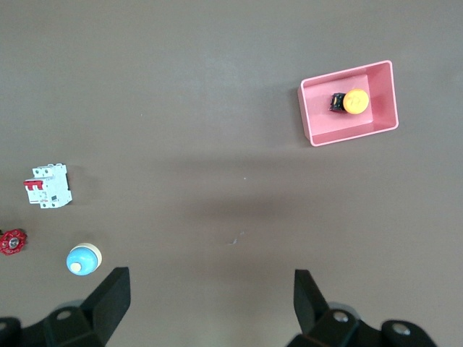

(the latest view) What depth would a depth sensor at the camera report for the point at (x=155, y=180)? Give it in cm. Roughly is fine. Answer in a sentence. The distance from the camera to the point at (x=155, y=180) is 55 centimeters.
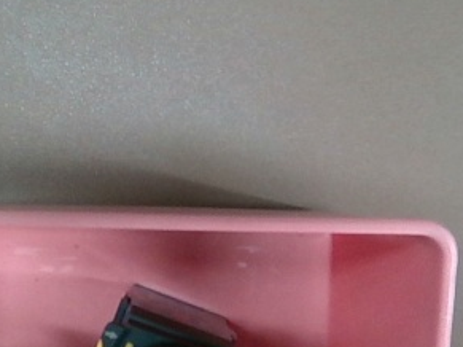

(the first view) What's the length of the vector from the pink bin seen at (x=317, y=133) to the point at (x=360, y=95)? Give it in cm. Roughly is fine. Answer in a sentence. The distance separating the pink bin seen at (x=317, y=133) and the point at (x=360, y=95) is roughly 11 centimeters.
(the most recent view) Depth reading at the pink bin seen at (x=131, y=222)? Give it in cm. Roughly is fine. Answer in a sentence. The distance between the lens and the pink bin seen at (x=131, y=222) is 14 centimeters.
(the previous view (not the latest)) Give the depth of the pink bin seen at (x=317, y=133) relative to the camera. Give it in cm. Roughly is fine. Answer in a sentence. Seen from the camera, the pink bin seen at (x=317, y=133) lies at a depth of 52 centimeters.
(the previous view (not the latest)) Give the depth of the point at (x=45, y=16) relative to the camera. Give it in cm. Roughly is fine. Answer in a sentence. The point at (x=45, y=16) lies at roughly 49 centimeters from the camera.
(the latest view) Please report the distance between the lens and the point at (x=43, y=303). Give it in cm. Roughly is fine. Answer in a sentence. From the lens, the point at (x=43, y=303) is about 20 centimeters away.
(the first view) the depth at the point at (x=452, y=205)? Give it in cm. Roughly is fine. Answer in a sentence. The scene depth at the point at (x=452, y=205) is 55 centimeters.
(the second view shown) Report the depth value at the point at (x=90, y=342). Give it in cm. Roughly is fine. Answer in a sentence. The camera is separated from the point at (x=90, y=342) by 20 centimeters.
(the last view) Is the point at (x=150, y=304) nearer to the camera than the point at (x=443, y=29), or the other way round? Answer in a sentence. Of the point at (x=443, y=29) and the point at (x=150, y=304), the shallower in depth is the point at (x=150, y=304).
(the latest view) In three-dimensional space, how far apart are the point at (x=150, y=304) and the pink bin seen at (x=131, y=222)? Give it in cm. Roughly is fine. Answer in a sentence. The segment joining the point at (x=150, y=304) and the pink bin seen at (x=131, y=222) has a length of 6 centimeters.
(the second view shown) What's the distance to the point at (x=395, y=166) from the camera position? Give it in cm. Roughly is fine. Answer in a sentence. Seen from the camera, the point at (x=395, y=166) lies at a depth of 21 centimeters.
